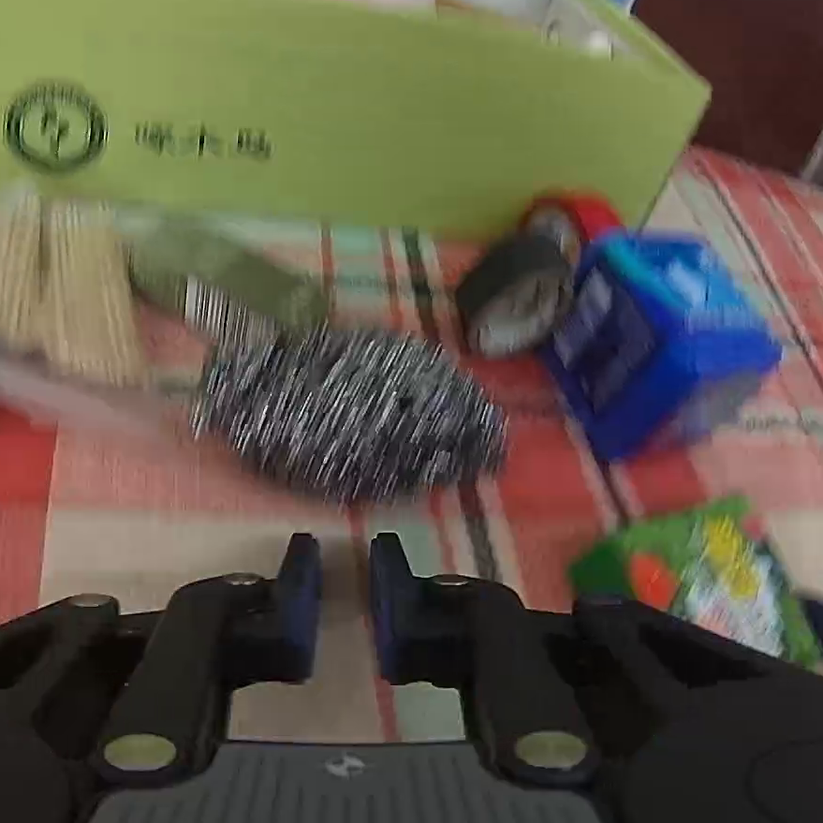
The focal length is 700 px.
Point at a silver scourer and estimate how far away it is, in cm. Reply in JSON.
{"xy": [345, 416], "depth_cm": 16.3}
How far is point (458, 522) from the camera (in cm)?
18.4
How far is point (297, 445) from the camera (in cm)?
16.4
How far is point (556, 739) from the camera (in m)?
0.061
